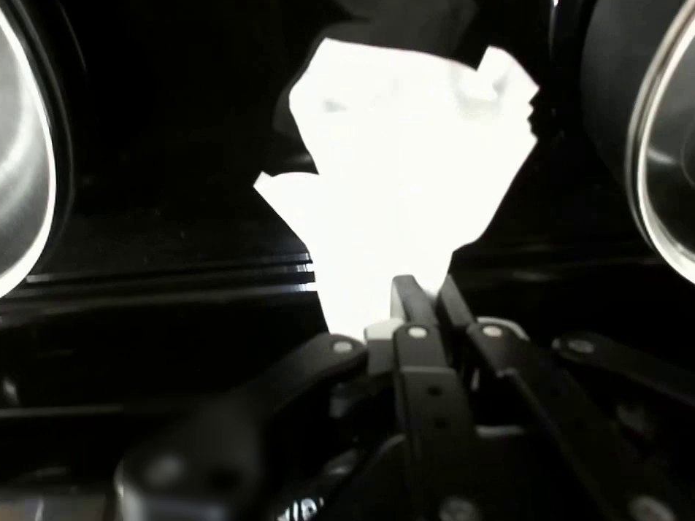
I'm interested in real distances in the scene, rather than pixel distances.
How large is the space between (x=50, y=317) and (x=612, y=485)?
390 millimetres

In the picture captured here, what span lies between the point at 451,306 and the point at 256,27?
191 millimetres

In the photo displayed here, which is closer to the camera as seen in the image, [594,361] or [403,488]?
[403,488]

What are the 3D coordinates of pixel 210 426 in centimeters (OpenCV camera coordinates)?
(-2.4, 2.9, 9.4)

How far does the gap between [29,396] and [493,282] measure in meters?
0.314

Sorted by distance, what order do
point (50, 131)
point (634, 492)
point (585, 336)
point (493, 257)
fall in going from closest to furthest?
point (634, 492) < point (585, 336) < point (50, 131) < point (493, 257)

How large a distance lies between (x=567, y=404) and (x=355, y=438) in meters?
0.051

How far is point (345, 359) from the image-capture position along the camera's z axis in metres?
0.117

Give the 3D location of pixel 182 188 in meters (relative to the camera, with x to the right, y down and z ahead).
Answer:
(-0.102, -0.044, 0.328)

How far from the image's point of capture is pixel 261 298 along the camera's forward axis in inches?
14.35

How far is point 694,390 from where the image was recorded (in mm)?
107

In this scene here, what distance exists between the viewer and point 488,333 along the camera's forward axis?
0.129 meters

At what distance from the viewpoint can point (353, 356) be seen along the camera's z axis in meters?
0.119

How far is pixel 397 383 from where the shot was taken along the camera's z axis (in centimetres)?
10.2

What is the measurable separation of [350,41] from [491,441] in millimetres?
229

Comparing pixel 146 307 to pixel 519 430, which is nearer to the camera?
pixel 519 430

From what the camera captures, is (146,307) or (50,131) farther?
(146,307)

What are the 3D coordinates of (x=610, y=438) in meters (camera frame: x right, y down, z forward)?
(0.042, 0.028, 0.086)

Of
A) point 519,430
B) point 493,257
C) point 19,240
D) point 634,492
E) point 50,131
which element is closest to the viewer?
point 634,492

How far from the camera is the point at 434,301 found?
6.49 inches

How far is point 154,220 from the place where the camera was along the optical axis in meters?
0.343

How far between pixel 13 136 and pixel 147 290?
0.436ft

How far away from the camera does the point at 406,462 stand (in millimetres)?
80
